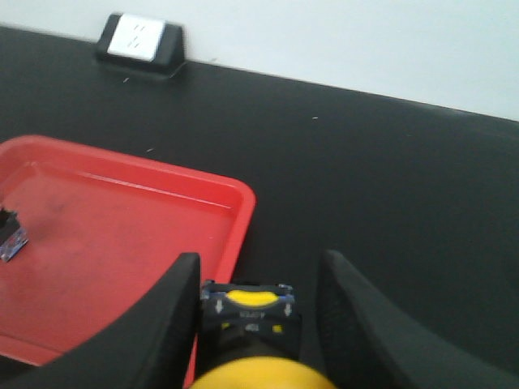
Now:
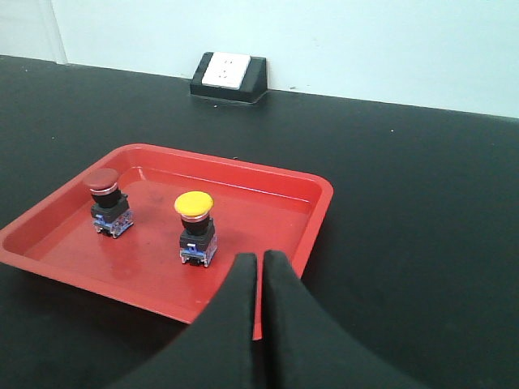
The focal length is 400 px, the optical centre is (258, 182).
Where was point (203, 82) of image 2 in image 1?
[110, 50]
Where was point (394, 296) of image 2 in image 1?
[313, 317]
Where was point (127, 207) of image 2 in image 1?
[18, 226]
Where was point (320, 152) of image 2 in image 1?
[242, 144]
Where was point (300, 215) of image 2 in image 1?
[221, 224]
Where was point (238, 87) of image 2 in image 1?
[151, 59]
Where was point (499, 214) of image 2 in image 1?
[410, 216]
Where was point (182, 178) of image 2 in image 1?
[87, 178]
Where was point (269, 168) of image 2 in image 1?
[187, 171]
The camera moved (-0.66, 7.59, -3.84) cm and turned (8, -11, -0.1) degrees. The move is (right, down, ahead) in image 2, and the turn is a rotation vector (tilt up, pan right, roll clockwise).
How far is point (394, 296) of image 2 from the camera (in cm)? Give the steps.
Match in image 1: (313, 317)
Lens distortion: small
Corrected for the turn = (313, 317) rotated by (-8, 11, 0.1) degrees = (400, 392)
Disparity in y = 392 − 296 = 96 px
Pixels from centre = 392 − 182 = 210 px
Depth = (focal length × move down − pixels from centre × move ahead) / disparity = (400 × 7.59 − 210 × (-3.84)) / 96 = (3036 − (-806.4)) / 96 = 3842.4 / 96 = 40.0 cm
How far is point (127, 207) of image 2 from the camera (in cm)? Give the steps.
Match in image 1: (18, 226)
Lens distortion: small
Corrected for the turn = (18, 226) rotated by (-8, 11, 0.1) degrees = (108, 277)
Disparity in y = 277 − 207 = 70 px
Pixels from centre = 277 − 182 = 95 px
Depth = (focal length × move down − pixels from centre × move ahead) / disparity = (400 × 7.59 − 95 × (-3.84)) / 70 = (3036 − (-364.8)) / 70 = 3400.8 / 70 = 48.6 cm
